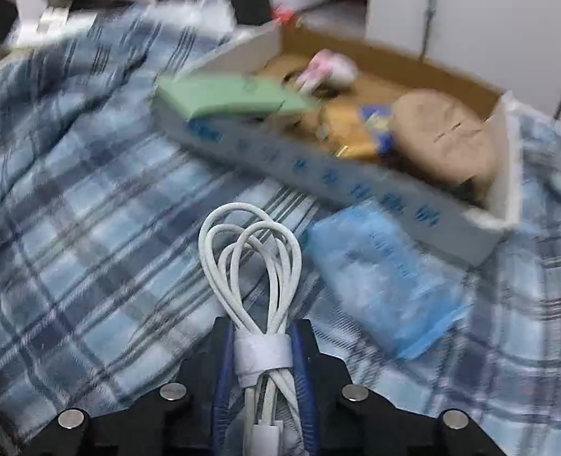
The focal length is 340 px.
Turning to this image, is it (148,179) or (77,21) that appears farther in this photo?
(77,21)

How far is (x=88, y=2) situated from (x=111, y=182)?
0.47 metres

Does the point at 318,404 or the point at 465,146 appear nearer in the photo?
the point at 318,404

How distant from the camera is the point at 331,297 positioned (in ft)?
0.53

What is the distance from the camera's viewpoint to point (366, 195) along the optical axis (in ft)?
0.58

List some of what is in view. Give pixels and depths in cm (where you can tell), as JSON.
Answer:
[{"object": "white cable", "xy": [259, 303]}, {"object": "plaid cloth", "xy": [40, 227], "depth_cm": 18.5}]

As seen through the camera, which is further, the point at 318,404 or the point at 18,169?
the point at 18,169

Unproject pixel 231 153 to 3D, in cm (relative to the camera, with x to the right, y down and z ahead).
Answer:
(-3.2, -4.8, 21.4)

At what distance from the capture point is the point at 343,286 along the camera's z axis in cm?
15.2

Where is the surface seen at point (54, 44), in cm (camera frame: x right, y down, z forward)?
(-23.9, -20.5, 26.2)

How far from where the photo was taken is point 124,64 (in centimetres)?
29.0

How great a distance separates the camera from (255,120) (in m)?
0.22

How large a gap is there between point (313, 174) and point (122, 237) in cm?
11.7

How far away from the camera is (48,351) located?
132 mm

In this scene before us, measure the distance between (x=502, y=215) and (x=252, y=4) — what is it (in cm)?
105.9

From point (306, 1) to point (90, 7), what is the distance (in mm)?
3278

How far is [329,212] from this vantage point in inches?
7.63

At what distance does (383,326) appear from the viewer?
0.13 metres
